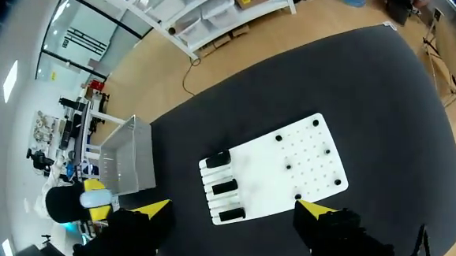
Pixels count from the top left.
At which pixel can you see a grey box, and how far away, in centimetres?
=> (127,157), 56.9 centimeters
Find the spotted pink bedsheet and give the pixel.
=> I can't find the spotted pink bedsheet in this picture.
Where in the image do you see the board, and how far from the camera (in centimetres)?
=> (256,170), 33.4 centimeters
